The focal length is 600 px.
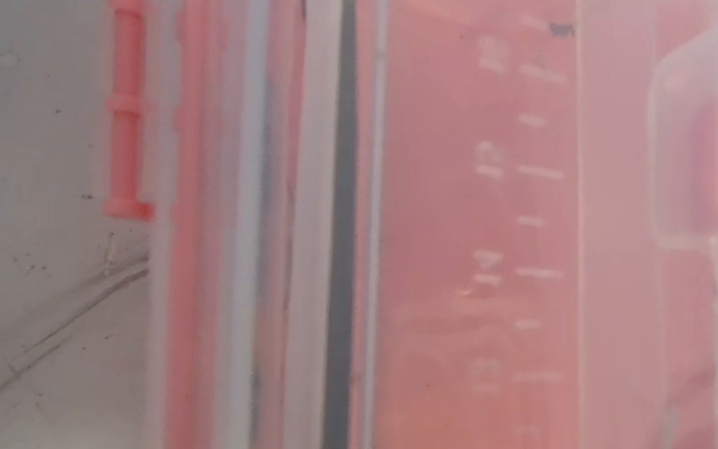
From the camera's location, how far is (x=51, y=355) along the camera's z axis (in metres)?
0.159

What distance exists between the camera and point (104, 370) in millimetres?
162

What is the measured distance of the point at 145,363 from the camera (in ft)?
0.543

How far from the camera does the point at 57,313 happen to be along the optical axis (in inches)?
6.32

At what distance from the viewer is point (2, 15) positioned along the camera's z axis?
0.538 feet

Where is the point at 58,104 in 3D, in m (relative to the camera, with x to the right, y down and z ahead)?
(-0.072, -0.027, 0.166)

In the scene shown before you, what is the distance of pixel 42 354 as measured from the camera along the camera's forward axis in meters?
0.159

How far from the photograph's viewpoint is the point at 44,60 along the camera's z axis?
0.166 m

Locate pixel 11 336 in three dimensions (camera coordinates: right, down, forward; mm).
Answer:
(-80, 25, 157)

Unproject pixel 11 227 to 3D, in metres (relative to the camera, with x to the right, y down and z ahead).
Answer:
(-0.080, 0.001, 0.160)

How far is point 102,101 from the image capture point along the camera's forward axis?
168mm

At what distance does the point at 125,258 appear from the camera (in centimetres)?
16.7
